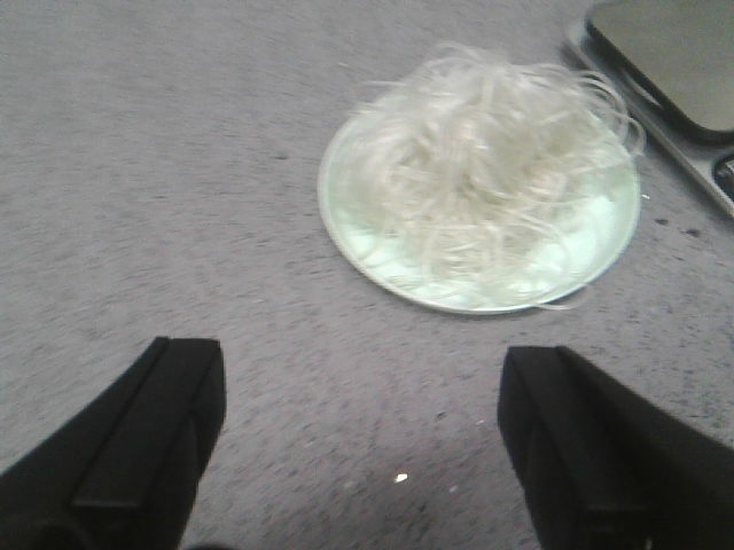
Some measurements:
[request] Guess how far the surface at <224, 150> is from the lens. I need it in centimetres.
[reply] approximately 38.9 centimetres
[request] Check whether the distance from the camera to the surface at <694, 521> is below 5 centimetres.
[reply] no
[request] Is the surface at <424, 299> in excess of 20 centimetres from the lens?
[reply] yes
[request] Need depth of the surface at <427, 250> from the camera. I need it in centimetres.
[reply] approximately 28.2 centimetres
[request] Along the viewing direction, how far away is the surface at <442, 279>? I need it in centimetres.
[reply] approximately 28.5 centimetres
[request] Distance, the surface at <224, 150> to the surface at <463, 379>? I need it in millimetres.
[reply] approximately 226 millimetres
